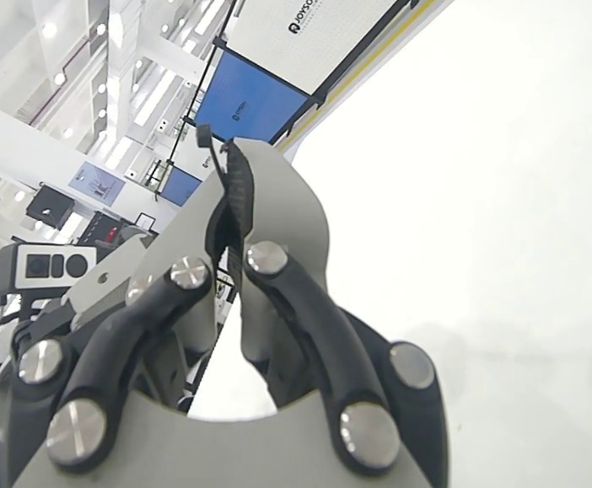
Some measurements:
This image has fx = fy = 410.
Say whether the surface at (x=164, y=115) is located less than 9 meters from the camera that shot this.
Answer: yes
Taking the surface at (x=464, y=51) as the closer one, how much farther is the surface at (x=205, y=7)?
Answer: around 6.79 meters
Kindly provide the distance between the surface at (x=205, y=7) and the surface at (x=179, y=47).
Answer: around 1.09 meters
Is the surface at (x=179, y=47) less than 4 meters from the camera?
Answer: no
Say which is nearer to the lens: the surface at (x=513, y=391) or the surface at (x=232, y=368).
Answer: the surface at (x=513, y=391)
